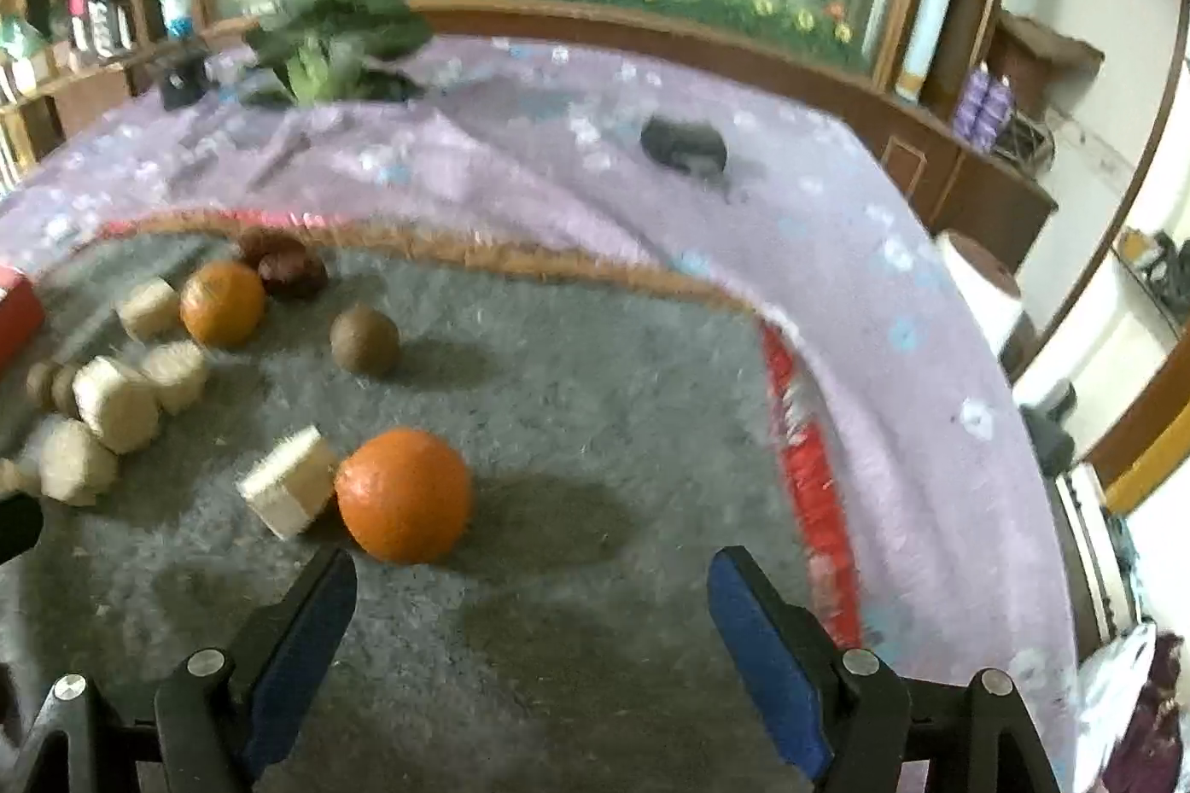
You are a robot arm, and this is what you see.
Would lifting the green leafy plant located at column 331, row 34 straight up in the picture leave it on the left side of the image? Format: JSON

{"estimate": "yes"}

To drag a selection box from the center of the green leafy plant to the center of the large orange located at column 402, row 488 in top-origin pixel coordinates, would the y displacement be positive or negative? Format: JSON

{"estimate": "positive"}

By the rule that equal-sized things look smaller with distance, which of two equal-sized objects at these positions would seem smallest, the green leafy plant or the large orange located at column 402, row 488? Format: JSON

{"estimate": "the green leafy plant"}

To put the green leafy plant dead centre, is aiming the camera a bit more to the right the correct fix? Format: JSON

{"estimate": "no"}

